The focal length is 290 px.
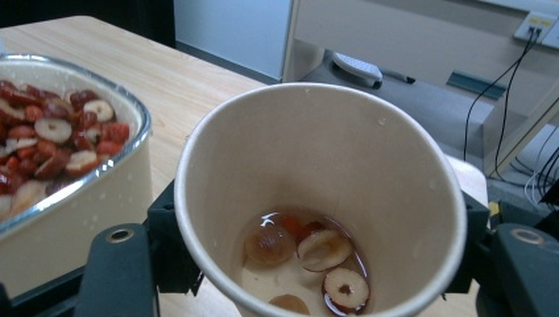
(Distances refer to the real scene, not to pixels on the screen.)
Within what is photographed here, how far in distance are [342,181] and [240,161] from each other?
44 millimetres

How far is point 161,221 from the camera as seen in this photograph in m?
0.071

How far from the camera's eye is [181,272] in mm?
75

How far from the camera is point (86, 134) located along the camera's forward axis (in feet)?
0.504

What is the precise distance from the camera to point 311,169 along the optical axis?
0.400 ft

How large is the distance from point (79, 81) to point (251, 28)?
1.528m

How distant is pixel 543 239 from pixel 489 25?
1.354 meters

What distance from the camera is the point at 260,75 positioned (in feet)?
5.505

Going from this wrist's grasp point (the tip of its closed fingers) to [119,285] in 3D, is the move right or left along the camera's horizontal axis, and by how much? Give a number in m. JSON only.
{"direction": "left", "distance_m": 0.037}

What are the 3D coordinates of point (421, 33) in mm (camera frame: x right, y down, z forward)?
(601, -525, 1200)

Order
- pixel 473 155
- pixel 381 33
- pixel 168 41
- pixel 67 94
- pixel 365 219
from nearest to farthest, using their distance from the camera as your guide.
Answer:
pixel 365 219, pixel 67 94, pixel 381 33, pixel 473 155, pixel 168 41

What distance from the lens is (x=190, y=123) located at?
1.211 feet

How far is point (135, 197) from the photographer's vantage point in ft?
0.494

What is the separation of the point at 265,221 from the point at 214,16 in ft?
5.748

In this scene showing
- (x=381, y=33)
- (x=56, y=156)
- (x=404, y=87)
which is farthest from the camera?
(x=404, y=87)

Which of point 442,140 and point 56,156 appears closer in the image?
point 56,156

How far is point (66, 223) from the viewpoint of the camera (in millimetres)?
116

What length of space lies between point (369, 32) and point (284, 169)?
4.528 feet

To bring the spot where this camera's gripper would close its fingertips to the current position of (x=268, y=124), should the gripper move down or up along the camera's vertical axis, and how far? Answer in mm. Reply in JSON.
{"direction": "up", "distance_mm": 18}

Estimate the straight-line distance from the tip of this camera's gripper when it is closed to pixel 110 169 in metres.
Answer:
0.083

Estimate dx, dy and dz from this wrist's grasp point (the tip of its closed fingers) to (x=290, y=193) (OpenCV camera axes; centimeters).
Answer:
(-0.3, 1.0, 2.0)

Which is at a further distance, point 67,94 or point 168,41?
point 168,41

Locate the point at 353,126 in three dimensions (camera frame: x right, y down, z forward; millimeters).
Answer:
(26, -11, 99)

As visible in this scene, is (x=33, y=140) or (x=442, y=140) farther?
(x=442, y=140)

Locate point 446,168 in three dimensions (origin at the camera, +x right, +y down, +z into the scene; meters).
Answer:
(0.044, 0.003, 0.074)

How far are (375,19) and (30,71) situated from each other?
135.0cm

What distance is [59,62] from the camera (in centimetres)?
18.4
